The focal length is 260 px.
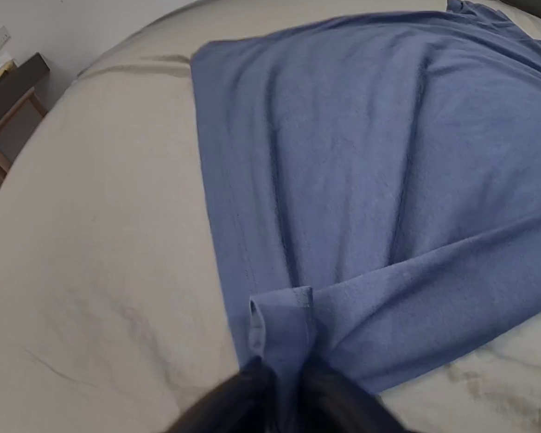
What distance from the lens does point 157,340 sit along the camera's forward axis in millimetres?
133

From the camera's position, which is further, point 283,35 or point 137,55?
point 137,55

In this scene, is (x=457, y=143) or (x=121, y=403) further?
(x=457, y=143)

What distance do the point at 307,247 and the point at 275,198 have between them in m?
0.040

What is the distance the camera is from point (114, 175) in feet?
0.793

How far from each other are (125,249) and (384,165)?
0.191 meters

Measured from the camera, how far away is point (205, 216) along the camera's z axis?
176 millimetres

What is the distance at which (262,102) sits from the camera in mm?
236

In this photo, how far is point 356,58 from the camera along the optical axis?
0.261 metres

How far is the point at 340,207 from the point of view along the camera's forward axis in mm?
148

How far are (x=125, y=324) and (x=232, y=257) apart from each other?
0.085m

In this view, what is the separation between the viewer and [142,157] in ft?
0.799

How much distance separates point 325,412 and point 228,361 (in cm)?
6.8

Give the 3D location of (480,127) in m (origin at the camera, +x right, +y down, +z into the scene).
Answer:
(0.170, -0.079, 0.164)

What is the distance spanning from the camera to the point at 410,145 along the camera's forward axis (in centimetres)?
16.4

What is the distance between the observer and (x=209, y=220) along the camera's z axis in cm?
17.1

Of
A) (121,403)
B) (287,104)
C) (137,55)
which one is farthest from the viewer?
(137,55)

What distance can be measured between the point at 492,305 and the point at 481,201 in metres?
0.067

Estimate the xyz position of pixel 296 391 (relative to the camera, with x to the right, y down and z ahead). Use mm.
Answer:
(9, 67, 86)

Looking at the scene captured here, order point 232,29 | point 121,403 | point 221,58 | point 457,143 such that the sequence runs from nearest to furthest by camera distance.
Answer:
point 121,403
point 457,143
point 221,58
point 232,29

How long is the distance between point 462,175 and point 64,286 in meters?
0.315

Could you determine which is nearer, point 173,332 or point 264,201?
point 173,332

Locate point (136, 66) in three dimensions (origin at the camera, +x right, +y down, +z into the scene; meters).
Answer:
(-0.303, -0.347, 0.493)
